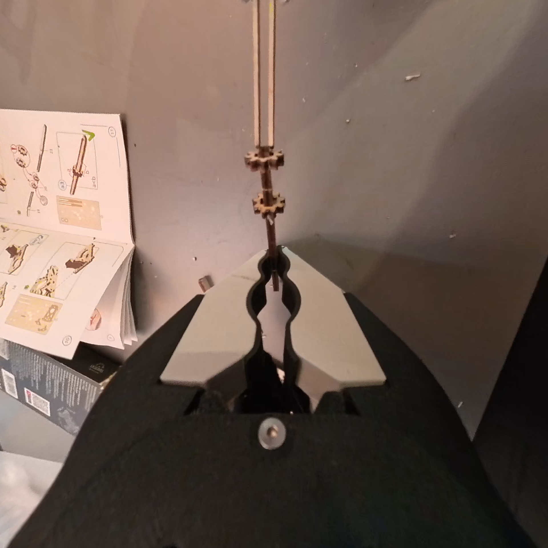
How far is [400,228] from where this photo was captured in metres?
0.131

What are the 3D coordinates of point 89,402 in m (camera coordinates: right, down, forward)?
(-0.170, 0.118, 0.212)

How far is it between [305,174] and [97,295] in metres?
0.163

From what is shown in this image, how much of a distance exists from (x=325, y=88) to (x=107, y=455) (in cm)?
16.7

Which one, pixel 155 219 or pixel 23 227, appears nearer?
pixel 155 219

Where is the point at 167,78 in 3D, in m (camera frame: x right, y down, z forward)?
(-0.065, -0.119, 0.140)

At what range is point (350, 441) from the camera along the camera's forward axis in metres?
0.048

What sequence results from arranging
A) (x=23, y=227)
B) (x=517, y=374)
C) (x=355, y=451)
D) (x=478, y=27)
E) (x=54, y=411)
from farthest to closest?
(x=54, y=411) > (x=23, y=227) > (x=517, y=374) > (x=478, y=27) > (x=355, y=451)

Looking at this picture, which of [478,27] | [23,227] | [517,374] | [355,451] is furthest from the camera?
[23,227]

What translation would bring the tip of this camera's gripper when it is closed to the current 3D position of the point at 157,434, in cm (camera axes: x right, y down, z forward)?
(-2.5, 5.0, -10.3)

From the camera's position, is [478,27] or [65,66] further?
[65,66]

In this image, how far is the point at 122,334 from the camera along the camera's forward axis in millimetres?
187

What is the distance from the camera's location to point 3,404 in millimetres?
316

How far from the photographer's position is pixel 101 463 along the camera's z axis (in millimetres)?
48

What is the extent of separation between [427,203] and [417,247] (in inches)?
0.95

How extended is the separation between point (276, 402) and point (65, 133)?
0.831ft

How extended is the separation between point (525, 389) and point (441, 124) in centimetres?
16.0

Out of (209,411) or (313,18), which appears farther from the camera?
(313,18)

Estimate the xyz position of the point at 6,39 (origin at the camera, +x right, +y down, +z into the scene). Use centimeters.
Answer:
(-18.5, -16.2, 15.9)

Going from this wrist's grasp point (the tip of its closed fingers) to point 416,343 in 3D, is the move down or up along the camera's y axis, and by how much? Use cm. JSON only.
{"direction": "down", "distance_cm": 6.0}

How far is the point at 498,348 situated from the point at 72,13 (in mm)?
331

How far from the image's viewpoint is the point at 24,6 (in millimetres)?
149

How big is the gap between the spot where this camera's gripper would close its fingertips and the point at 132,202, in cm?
11.4

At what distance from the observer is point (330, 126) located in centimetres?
12.6

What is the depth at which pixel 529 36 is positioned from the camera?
9.8 centimetres

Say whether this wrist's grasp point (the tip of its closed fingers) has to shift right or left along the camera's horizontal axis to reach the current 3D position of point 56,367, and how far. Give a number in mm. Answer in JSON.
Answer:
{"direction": "left", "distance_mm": 196}

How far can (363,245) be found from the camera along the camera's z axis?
0.139 m
